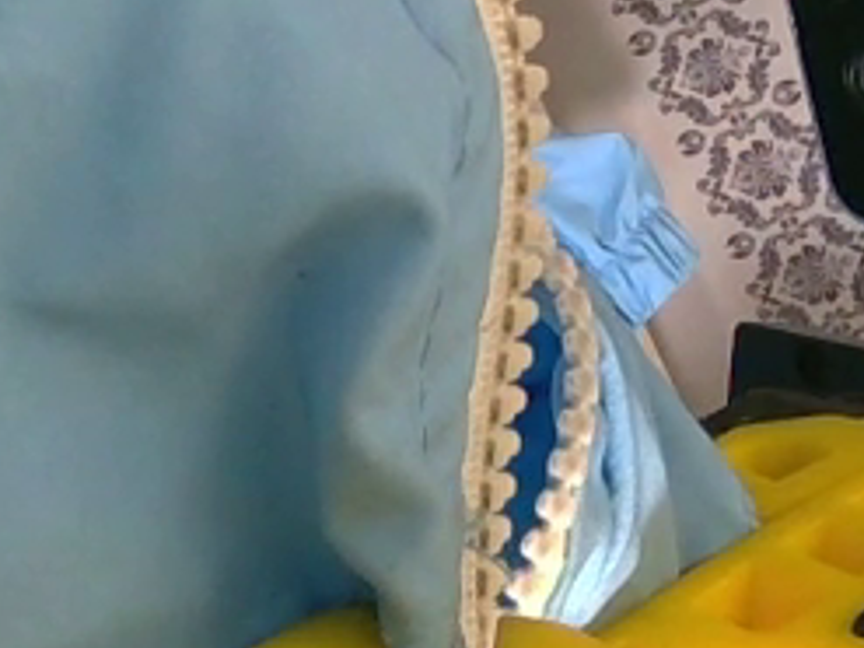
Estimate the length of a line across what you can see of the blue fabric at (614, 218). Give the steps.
Actual size ≈ 7.6 cm
Edge pixels: (569, 138), (662, 302)
Size in pixels = √((662 - 569)² + (302 - 138)²) = 189 px
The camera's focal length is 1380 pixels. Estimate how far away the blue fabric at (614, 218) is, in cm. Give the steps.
Depth = focal length × actual size / size in pixels = 1380 × 7.6 / 189 = 55.5 cm
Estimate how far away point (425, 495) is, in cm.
8.4
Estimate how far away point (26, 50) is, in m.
0.082
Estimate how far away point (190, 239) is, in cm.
8.6
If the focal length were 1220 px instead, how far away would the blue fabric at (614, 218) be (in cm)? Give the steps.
Depth = focal length × actual size / size in pixels = 1220 × 7.6 / 189 = 49.1 cm
